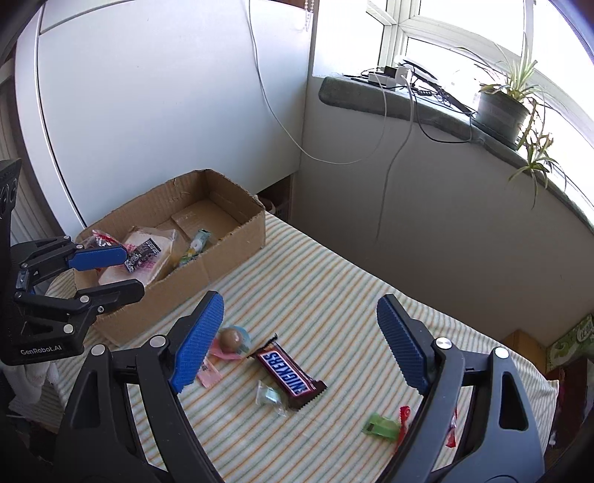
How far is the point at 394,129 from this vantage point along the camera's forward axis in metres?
0.464

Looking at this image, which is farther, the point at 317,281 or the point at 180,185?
the point at 180,185

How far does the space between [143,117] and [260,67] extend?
0.273 m

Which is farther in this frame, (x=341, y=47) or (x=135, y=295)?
(x=341, y=47)

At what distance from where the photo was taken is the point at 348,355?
0.215 meters

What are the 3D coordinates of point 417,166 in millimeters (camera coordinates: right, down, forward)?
(283, -161, 471)

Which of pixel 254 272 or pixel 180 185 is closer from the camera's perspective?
pixel 254 272

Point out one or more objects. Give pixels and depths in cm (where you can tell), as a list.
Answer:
- round brown candy [230, 338]: 20.5 cm
- green carton [568, 342]
- clear-wrapped candy [269, 396]
- cardboard box [238, 243]: 26.2 cm
- green candy [381, 427]
- potted plant [501, 108]

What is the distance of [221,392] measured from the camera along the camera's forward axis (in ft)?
0.578

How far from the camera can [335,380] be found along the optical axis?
195mm

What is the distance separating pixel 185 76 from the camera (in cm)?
29.2

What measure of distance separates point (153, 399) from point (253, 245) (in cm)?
25.4

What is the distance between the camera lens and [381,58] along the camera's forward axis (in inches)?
33.91

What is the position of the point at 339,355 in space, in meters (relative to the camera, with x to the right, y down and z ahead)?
(0.044, 0.127, 0.215)

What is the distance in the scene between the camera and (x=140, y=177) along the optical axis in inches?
12.86

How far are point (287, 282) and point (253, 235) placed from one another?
0.071 metres

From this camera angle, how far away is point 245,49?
13.50 inches

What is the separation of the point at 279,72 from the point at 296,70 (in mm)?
63
